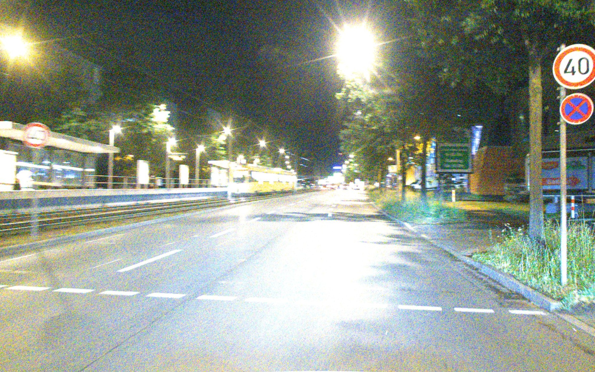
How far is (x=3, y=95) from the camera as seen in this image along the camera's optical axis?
71.2 m

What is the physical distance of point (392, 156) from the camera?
5546 cm

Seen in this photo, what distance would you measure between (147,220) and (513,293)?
1529 centimetres

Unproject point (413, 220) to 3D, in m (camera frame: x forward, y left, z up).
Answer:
(22.03, -5.04, -1.44)

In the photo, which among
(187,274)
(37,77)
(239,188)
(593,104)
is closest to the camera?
(593,104)

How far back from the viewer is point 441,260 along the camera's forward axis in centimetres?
1119

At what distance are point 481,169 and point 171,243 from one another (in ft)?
158

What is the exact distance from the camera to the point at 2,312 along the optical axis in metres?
5.96

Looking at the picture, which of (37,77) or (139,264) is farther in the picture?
(37,77)

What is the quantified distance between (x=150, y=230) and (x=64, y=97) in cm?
3925

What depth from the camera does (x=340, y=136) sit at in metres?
56.7

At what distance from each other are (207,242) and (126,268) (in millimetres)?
4337

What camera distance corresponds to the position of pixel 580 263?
335 inches

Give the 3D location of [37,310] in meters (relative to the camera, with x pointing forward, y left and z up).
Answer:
(6.15, 3.14, -1.42)

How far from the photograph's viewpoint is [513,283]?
8250 millimetres

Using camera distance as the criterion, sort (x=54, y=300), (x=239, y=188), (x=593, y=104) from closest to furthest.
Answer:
(x=54, y=300), (x=593, y=104), (x=239, y=188)

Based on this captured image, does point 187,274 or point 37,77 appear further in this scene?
point 37,77

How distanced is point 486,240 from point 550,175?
12.9 m

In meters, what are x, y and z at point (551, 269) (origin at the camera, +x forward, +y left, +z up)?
(8.03, -4.02, -1.26)

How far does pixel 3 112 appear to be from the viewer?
70.8 meters

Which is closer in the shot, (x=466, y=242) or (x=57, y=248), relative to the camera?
(x=57, y=248)

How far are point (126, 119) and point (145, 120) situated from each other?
3.16m

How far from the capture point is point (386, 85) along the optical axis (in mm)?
24568
